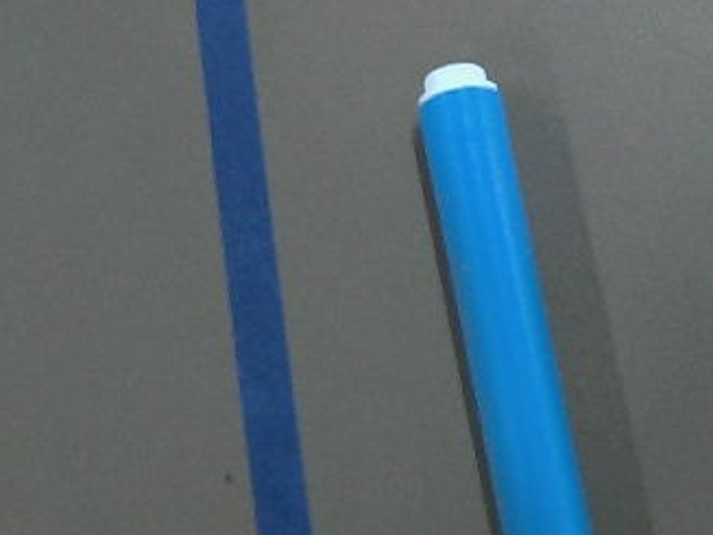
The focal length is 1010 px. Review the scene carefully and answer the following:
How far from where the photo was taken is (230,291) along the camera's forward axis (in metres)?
0.197

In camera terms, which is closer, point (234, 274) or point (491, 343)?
point (491, 343)

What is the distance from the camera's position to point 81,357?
202 millimetres

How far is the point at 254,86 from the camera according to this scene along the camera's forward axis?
0.200 m

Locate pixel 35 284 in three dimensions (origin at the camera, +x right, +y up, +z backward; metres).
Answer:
(-0.061, -0.003, -0.205)

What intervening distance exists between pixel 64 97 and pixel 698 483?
0.469 feet

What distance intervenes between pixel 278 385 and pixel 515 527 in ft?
0.170

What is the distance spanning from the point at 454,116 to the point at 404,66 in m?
0.022

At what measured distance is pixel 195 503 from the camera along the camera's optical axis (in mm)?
195

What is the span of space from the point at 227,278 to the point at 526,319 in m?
0.059

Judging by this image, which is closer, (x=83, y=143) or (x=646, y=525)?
(x=646, y=525)

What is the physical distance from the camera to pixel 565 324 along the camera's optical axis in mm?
185

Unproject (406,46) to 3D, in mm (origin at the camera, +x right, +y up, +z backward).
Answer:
(10, 43, -196)

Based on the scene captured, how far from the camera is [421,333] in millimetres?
190

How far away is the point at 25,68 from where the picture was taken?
209 mm

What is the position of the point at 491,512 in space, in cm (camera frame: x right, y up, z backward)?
(2.5, -4.4, -18.5)

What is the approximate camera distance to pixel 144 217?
7.96 inches

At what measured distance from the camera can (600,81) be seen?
0.188 metres

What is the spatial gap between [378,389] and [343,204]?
36 mm

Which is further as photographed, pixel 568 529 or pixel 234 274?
pixel 234 274
